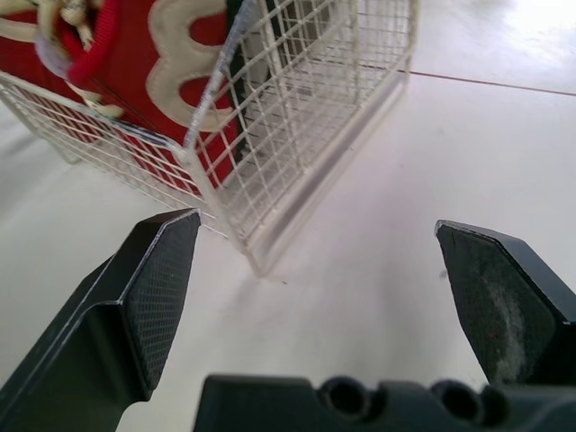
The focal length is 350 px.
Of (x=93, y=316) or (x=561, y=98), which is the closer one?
(x=93, y=316)

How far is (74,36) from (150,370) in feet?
0.48

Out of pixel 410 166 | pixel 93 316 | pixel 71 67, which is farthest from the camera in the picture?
pixel 410 166

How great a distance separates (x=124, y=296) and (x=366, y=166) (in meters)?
0.19

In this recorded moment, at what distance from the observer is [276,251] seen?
8.02 inches

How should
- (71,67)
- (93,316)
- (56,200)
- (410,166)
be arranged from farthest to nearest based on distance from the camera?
(56,200), (410,166), (71,67), (93,316)

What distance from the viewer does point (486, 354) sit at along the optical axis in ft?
0.25

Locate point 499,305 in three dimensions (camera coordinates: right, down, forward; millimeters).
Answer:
(44, 19, 73)

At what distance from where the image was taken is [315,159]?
230mm

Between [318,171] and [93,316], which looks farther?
[318,171]

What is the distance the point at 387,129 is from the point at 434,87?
0.05m

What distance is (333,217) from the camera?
8.17 inches

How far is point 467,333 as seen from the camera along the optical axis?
8.4 centimetres

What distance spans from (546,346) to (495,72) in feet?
0.80

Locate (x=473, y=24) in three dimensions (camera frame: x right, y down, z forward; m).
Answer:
(0.151, -0.154, 0.283)

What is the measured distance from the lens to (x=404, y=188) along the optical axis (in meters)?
0.21

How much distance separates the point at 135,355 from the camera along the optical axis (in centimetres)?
6.4

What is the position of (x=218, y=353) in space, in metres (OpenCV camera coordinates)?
(-0.035, 0.069, 0.176)

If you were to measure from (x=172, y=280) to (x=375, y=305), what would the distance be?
11.3cm

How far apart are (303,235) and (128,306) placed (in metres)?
0.15

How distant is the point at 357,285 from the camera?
0.18m

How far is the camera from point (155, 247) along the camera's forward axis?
0.239ft
